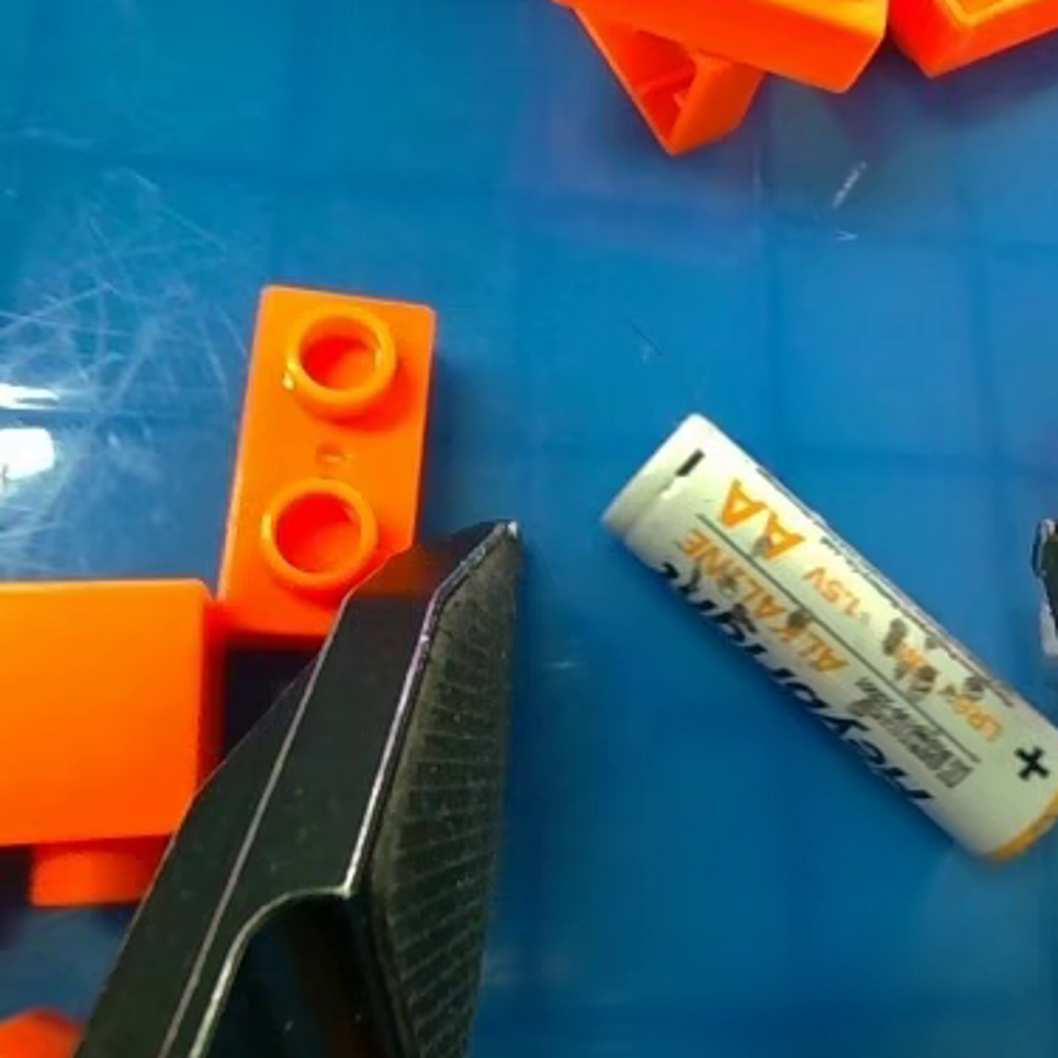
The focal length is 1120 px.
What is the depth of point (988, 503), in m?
0.124
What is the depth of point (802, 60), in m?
0.104
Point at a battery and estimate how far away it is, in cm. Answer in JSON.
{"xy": [844, 633], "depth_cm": 10.5}
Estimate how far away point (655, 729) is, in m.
0.110
